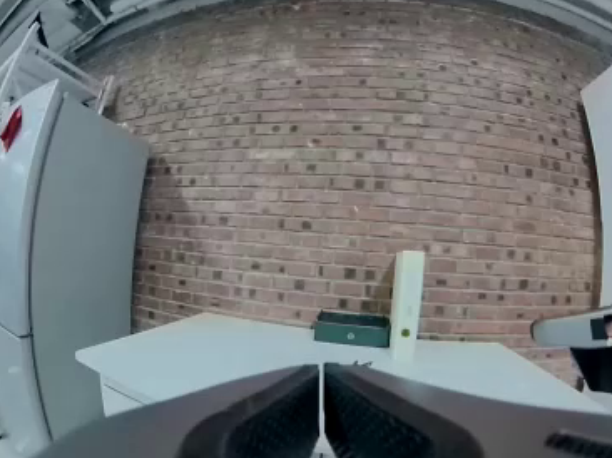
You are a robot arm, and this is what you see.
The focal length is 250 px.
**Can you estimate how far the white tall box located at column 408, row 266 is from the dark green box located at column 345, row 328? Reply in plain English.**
It comes to 29.6cm.

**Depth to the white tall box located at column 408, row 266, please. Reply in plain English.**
It's 69.6cm away.

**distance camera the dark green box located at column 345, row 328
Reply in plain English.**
The dark green box located at column 345, row 328 sits about 80.7cm away.

